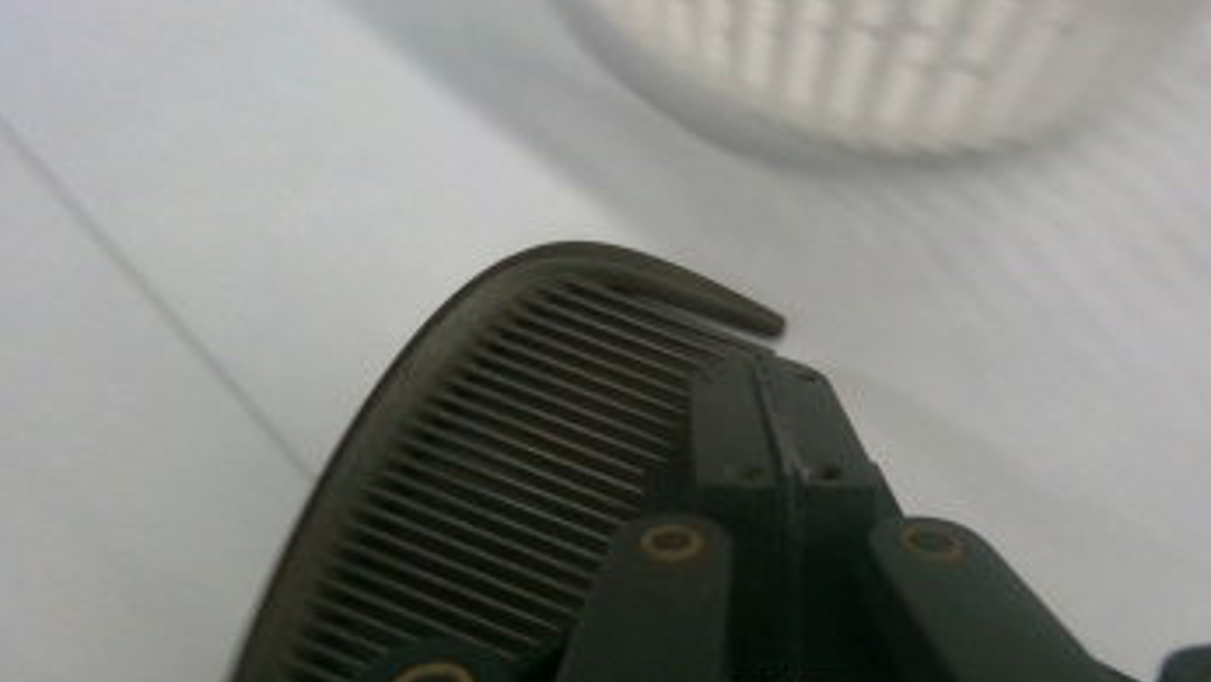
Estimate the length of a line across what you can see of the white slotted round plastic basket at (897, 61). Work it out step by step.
Real span ≈ 8.5 cm
Opposite edges: (607, 59), (1153, 59)
Span in pixels = 1153 - 607 = 546 px
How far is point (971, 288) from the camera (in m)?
0.119
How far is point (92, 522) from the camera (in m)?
0.112
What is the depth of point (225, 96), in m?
0.133
